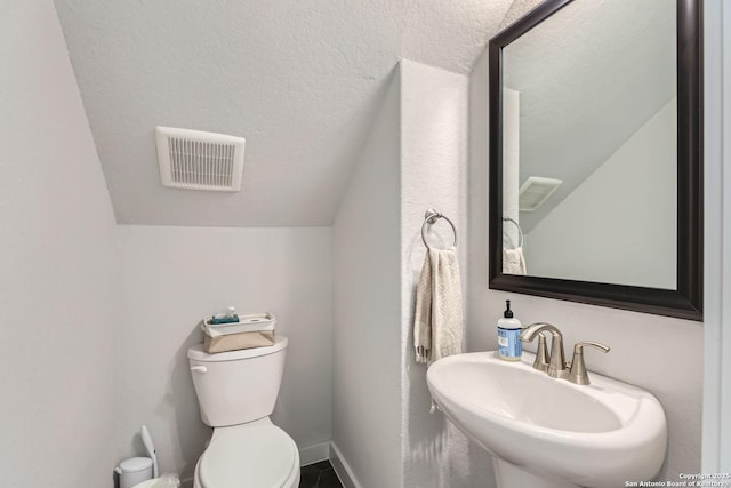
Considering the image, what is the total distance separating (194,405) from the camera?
1642 mm

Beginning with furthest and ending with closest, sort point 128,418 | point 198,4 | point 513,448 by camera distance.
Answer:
point 128,418 > point 198,4 > point 513,448

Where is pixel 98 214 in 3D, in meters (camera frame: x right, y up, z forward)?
(-1.04, 0.12, 1.26)

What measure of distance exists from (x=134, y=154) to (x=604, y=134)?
1.67m

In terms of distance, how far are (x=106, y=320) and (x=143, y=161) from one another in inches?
26.1

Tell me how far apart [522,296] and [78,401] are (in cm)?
150

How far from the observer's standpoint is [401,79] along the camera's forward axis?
1215 mm

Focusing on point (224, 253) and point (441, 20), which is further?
point (224, 253)

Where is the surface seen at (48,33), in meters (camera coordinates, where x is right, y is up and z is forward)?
(-0.84, 0.56, 0.86)

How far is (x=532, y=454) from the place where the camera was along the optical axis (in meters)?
0.68

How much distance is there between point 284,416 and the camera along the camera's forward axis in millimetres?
1830

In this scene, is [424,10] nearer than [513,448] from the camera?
No

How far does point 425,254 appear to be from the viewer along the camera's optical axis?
1249 millimetres

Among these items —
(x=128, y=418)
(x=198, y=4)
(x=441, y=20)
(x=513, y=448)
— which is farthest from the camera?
(x=128, y=418)

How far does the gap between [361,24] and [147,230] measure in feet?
4.28

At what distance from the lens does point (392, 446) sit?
4.15 feet

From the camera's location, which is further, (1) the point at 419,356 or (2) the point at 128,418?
(2) the point at 128,418

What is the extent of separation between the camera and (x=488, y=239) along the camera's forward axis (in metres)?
1.27

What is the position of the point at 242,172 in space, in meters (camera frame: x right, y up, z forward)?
(-0.55, 0.32, 1.44)

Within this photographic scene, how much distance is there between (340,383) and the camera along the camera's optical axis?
1.80 meters

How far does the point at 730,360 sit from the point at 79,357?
4.95 feet

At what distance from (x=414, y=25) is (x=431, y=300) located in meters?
0.99

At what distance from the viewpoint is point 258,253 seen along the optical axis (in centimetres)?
176
